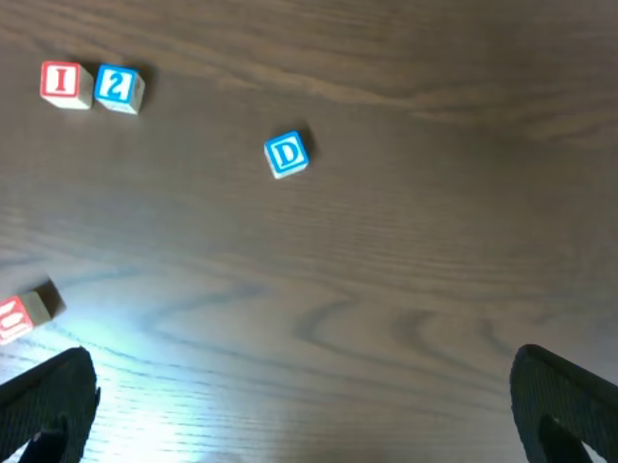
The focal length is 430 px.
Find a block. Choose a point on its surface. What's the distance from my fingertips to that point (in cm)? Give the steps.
Where the fingertips would meet: pixel (296, 380), depth ≈ 9.5 cm
Block: pixel (65, 78), depth ≈ 34.9 cm
Ahead = object depth - fingertip depth = 34.9 - 9.5 = 25.4 cm
Right of the fingertips ≈ -19.0 cm
Down from the fingertips ≈ -15.4 cm
Straight-line distance = √(ahead² + right² + down²) = √(25.4² + (-19.0)² + (-15.4)²) = 35.3 cm
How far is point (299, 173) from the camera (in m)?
0.39
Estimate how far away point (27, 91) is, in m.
0.38
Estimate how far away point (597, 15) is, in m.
0.43
